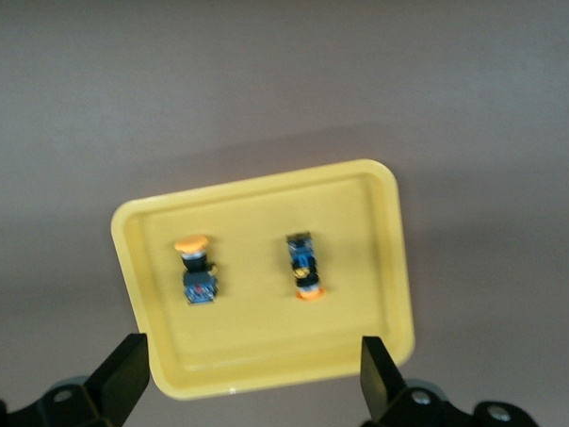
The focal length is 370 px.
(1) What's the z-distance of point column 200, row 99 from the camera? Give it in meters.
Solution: It's roughly 0.419 meters from the lens.
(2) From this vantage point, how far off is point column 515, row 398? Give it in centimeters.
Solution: Roughly 49.5 centimeters.
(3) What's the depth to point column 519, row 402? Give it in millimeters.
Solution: Somewhere near 497 millimeters.
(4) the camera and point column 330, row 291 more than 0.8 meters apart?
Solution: No
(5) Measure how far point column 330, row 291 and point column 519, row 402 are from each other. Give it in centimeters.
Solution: roughly 31.0 centimeters
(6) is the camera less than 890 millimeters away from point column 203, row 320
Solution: Yes
